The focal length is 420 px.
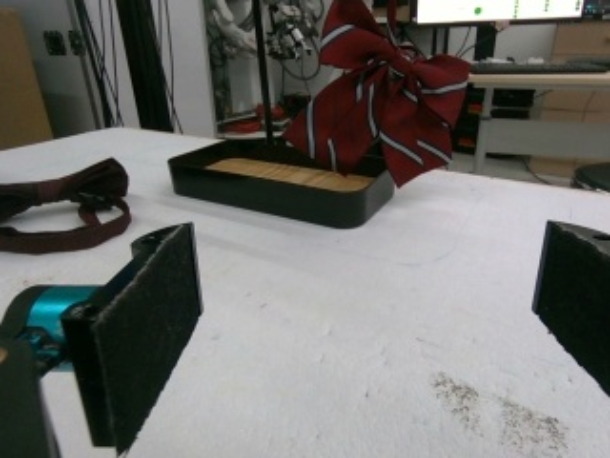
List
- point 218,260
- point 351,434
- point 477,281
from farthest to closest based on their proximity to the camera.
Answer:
point 218,260, point 477,281, point 351,434

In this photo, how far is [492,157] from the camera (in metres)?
2.656

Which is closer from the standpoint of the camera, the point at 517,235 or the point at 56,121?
the point at 517,235

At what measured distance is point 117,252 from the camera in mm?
294

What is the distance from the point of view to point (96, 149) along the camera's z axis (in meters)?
0.567

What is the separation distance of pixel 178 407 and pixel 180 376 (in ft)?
0.058

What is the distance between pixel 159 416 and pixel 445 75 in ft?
0.946

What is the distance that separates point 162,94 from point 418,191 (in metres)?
1.305

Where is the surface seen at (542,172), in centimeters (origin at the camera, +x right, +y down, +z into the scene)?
(140.0, -33.2, 236.9)

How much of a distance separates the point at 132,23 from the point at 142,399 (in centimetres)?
151.9

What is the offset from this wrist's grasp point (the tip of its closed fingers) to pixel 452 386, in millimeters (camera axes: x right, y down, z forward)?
(49, 61, 61)

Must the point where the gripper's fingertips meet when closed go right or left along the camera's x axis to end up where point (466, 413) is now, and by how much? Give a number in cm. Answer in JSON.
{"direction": "right", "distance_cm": 5.0}

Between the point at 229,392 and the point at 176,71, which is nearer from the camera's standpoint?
the point at 229,392

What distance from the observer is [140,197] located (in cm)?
39.4

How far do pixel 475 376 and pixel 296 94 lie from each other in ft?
11.233

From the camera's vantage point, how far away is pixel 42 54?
2.094 m

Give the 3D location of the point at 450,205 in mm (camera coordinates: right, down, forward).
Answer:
(125, -20, 348)

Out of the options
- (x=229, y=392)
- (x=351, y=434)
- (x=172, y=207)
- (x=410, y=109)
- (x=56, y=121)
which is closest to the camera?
(x=351, y=434)

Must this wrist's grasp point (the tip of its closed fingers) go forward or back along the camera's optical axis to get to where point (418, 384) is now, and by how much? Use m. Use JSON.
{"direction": "forward", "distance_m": 0.063}

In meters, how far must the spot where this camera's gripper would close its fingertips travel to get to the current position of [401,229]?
0.206

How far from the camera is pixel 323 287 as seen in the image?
0.805 ft

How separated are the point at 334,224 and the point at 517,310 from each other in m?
0.143

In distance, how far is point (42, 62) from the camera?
2.115 metres

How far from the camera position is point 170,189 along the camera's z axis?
16.13 inches

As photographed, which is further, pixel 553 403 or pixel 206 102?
pixel 206 102

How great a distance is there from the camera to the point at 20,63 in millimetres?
1807

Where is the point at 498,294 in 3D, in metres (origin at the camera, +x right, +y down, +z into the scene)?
(0.110, 0.037, 0.229)
